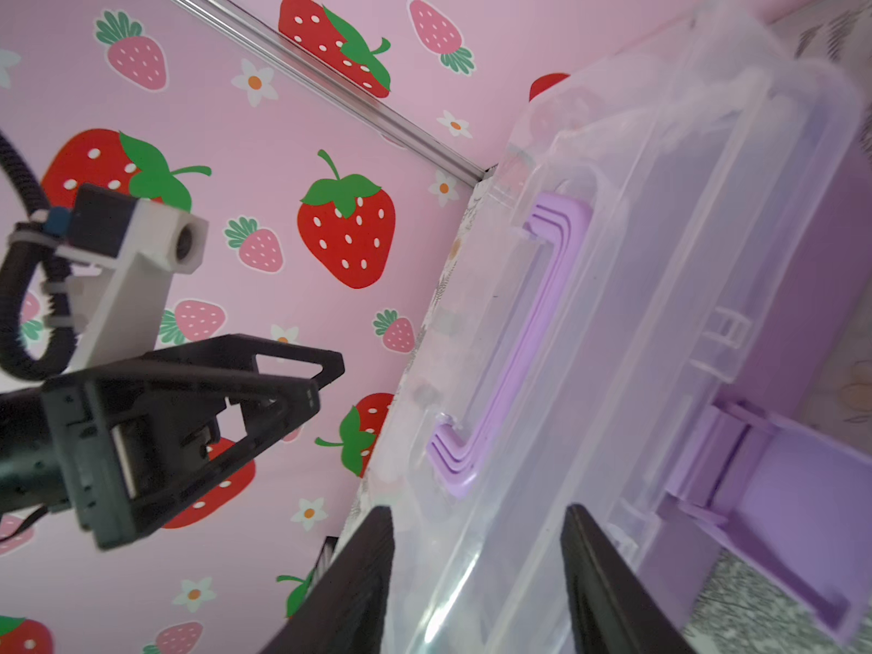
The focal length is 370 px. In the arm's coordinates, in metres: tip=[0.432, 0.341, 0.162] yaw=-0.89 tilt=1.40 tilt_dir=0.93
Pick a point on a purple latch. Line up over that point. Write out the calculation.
Purple latch: pixel (816, 512)
Spot straight below the gripper: (755, 597)
Offset right in the picture ≈ 0.047 m
Offset up in the picture ≈ 0.010 m
Picture right, in the arm's axes = (cos(yaw), sin(yaw)) = (cos(-0.89), sin(-0.89)) = (0.629, -0.777)
Picture up, in the arm's axes = (-sin(yaw), cos(yaw)) = (0.777, 0.629)
Move = offset right · picture right + offset up · picture up = 0.047 · (0.629, -0.777) + 0.010 · (0.777, 0.629) = (0.037, -0.030) m
Target = tip + move = (0.432, 0.341) + (0.037, -0.030) = (0.469, 0.311) m
Distance to move = √(0.037² + (-0.030)²) = 0.048 m
Already lined up (within 0.02 m)? 0.048 ≥ 0.02, so no
